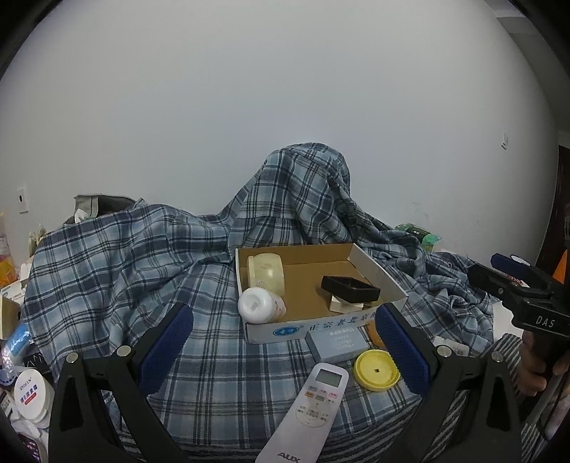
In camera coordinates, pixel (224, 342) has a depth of 24 cm.
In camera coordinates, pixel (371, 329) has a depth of 26 cm.
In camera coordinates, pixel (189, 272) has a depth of 33 cm.
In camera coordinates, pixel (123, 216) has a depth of 32 cm.
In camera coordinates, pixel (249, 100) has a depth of 42 cm.
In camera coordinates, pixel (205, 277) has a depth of 32 cm.
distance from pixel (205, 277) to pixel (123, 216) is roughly 20 cm
